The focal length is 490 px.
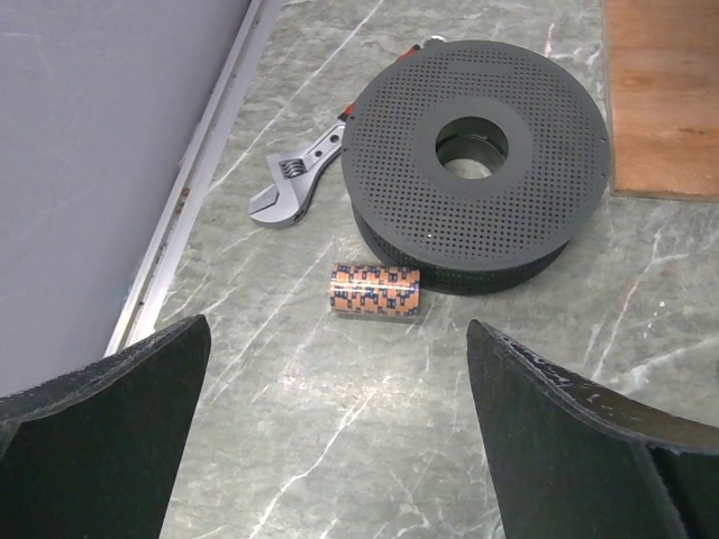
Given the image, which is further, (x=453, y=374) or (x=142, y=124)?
(x=142, y=124)

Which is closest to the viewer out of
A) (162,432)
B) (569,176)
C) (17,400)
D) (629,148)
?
(17,400)

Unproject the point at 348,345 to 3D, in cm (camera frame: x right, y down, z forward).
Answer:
(-0.9, 6.2, 39.5)

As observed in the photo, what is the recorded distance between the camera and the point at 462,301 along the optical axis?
0.397m

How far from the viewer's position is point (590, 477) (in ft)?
0.235

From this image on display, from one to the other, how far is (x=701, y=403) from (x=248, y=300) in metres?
0.360

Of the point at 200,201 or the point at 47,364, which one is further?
the point at 200,201

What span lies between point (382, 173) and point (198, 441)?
256mm

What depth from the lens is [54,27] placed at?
333 mm

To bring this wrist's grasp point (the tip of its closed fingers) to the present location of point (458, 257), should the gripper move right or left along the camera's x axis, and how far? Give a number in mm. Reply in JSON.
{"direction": "right", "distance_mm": 77}

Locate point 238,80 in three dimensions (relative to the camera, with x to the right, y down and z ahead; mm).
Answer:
(-128, -201, 513)

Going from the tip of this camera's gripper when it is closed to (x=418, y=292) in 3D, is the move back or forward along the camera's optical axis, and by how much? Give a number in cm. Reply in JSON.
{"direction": "forward", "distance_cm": 21.5}

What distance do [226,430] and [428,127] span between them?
28.7 centimetres

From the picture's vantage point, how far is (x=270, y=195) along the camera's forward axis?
431 millimetres

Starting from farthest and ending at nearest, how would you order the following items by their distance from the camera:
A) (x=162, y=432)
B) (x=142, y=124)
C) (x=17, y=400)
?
(x=142, y=124) > (x=162, y=432) > (x=17, y=400)

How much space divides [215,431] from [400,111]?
0.962 ft

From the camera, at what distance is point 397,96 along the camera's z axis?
38.7 cm

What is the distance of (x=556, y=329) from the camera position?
0.382 metres

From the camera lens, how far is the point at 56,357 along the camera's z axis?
399 millimetres

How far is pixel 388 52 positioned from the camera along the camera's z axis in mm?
485

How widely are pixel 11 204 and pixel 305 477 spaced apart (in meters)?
0.287

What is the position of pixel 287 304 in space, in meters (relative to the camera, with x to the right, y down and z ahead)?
(-0.062, 0.030, 0.411)

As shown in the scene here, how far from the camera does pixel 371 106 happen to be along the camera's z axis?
15.24 inches

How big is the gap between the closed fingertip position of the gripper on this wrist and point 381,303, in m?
0.221

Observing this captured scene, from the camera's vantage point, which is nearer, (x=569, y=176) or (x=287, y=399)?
(x=569, y=176)

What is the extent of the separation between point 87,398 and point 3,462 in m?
0.021

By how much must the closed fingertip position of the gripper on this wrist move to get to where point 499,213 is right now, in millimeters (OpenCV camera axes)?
(107, -58, 199)
